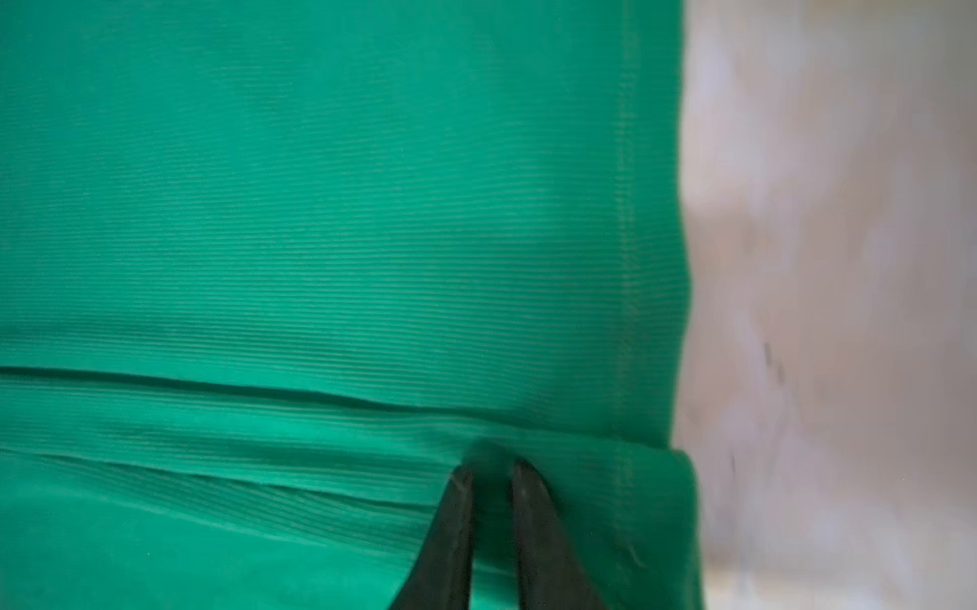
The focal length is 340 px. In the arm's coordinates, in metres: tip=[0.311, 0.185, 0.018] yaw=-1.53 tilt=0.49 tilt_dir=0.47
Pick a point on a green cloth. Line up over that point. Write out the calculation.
Green cloth: pixel (344, 276)
Going straight down, the gripper lands at: (491, 488)
Offset right in the image ~ -0.042 m
Offset up in the image ~ 0.057 m
Image right, in the arm's axes = (cos(yaw), sin(yaw)) = (cos(-1.53), sin(-1.53)) = (0.041, -0.999)
Image up, in the arm's axes = (-sin(yaw), cos(yaw)) = (0.999, 0.041)
Move = offset right * image right + offset up * image up = -0.042 * (0.041, -0.999) + 0.057 * (0.999, 0.041) = (0.055, 0.044) m
New position = tip + move = (0.311, 0.185) + (0.055, 0.044) = (0.366, 0.229) m
Distance to move = sqrt(0.055**2 + 0.044**2) = 0.070 m
Lined up before moving (within 0.02 m)? 0.070 >= 0.02, so no
